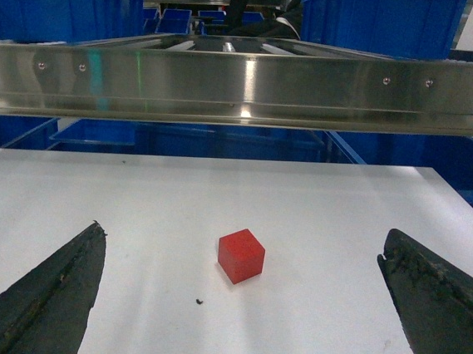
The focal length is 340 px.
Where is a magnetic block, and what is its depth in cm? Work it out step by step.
Position in the image: (240, 255)
Endpoints: (231, 233), (250, 276)
Span in pixels = sqrt((250 - 231)^2 + (276 - 233)^2) = 47 px
Real span: about 4.8 cm
Depth = focal length * real span / span in pixels = 340 * 4.8 / 47 = 34.7 cm
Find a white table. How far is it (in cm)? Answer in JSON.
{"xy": [149, 205], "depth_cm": 44.5}
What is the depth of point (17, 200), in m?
0.446
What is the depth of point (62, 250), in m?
0.085
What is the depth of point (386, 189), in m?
0.507
